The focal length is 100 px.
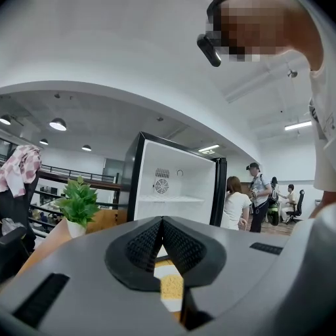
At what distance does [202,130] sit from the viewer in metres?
1.809

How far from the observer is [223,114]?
2.039m

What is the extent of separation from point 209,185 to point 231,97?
9.552 feet

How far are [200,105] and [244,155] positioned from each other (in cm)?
215.8

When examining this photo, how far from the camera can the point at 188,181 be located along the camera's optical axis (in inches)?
23.60

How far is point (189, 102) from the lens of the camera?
1509 millimetres

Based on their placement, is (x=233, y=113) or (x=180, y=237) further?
(x=233, y=113)

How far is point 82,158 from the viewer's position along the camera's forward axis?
11.292 feet

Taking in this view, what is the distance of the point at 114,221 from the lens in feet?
1.951

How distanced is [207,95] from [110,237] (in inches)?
101.20

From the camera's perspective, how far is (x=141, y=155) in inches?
11.31

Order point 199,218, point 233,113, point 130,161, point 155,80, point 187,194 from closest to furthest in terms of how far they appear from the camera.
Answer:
point 130,161
point 199,218
point 187,194
point 155,80
point 233,113

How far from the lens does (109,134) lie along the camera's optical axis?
3278 millimetres

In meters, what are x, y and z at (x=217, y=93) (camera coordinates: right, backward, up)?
(1.271, -2.022, 1.874)

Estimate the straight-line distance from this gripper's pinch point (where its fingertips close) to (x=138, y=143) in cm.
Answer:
23.4

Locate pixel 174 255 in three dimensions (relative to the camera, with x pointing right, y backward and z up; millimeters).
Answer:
(8, -78, -86)

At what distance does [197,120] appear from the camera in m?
1.542

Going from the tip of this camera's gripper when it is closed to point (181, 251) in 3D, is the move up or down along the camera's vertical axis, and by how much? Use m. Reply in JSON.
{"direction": "down", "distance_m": 0.020}

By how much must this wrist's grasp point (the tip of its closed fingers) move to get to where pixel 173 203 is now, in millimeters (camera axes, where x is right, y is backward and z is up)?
(30, -477, -166)

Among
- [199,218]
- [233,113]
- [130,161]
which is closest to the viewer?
[130,161]

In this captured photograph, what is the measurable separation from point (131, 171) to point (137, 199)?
0.084m

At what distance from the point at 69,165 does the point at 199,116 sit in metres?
5.044

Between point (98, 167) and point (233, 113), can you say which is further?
point (98, 167)

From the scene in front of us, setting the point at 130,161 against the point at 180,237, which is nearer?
the point at 180,237

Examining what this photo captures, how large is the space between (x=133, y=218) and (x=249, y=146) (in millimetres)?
3761

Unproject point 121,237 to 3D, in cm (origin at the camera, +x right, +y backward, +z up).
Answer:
(-3.4, -6.0, -5.2)

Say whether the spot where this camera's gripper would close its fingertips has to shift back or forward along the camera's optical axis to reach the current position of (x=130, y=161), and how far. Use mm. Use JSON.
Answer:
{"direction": "forward", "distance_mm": 204}
